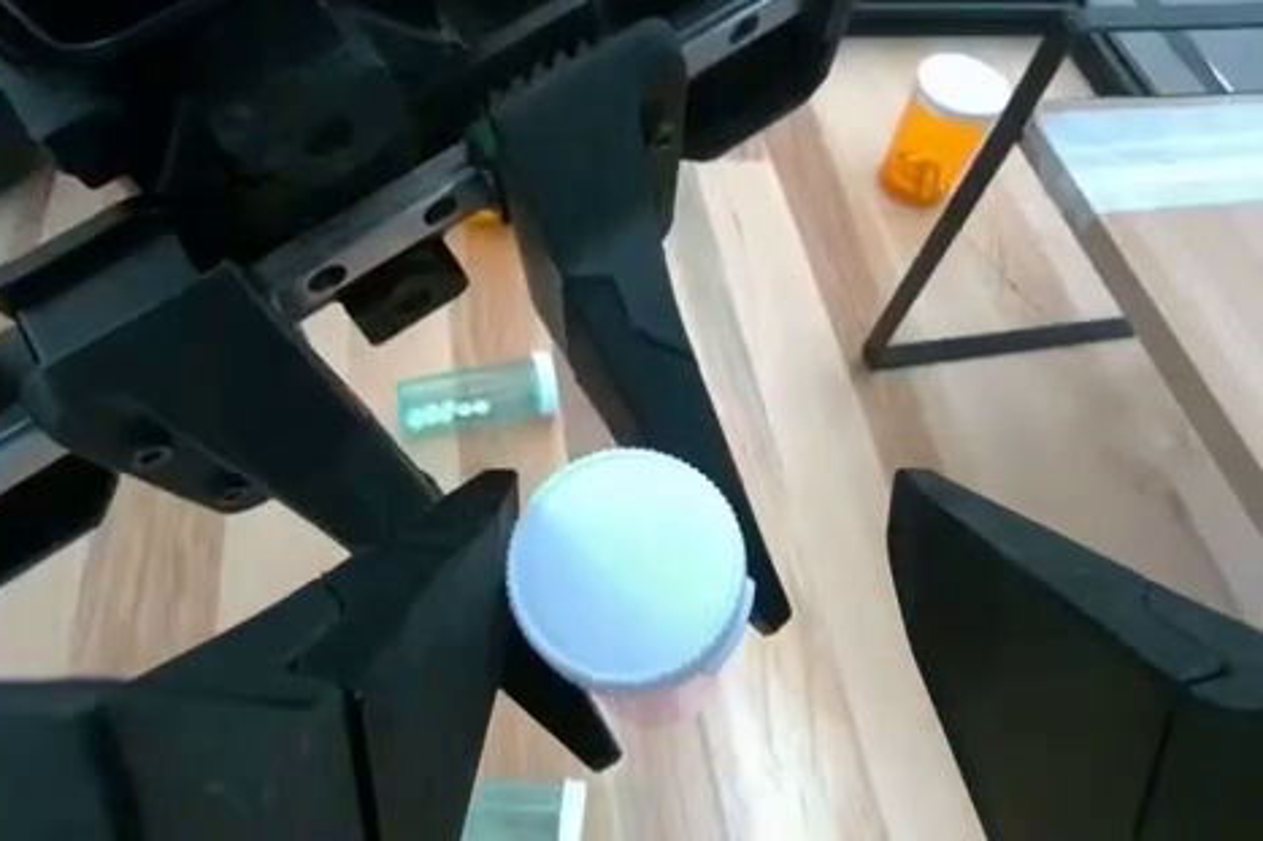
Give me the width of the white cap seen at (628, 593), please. approx. 2.5 centimeters
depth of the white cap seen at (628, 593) approx. 9.3 centimeters
